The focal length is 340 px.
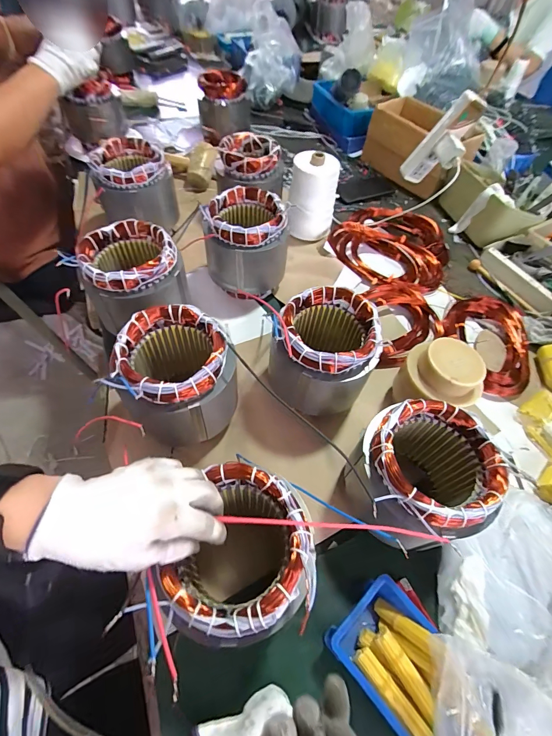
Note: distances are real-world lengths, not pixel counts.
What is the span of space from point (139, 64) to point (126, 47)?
0.106m

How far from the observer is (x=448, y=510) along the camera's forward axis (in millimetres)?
333

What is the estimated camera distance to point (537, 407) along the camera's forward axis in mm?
582

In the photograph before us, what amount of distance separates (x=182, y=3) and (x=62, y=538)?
2599mm

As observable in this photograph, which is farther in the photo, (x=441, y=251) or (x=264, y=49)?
(x=264, y=49)

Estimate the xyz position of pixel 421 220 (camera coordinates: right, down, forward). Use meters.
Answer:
(0.370, -0.375, 0.867)

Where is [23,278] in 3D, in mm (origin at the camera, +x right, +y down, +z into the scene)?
(-767, -271, 1031)

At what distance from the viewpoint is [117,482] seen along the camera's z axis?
10.53 inches

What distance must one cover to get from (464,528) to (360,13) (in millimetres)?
1594

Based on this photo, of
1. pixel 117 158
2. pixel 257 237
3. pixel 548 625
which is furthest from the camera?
pixel 117 158

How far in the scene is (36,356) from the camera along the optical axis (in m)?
1.578

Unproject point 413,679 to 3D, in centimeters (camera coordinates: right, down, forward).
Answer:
(14.4, 32.6, 35.6)

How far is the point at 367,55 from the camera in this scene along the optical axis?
119.9cm

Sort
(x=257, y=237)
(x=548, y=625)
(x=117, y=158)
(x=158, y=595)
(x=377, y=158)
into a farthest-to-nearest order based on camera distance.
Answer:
(x=377, y=158) → (x=117, y=158) → (x=257, y=237) → (x=548, y=625) → (x=158, y=595)

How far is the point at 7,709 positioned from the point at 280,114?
1.593 metres

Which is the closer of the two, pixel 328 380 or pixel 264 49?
pixel 328 380

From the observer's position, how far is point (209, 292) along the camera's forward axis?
0.722m

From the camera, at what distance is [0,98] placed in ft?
2.189

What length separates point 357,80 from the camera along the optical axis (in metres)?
1.052

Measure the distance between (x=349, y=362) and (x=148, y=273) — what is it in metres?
0.319

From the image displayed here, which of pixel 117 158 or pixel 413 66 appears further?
pixel 413 66

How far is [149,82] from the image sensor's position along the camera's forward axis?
1428 millimetres

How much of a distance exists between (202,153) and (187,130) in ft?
1.211
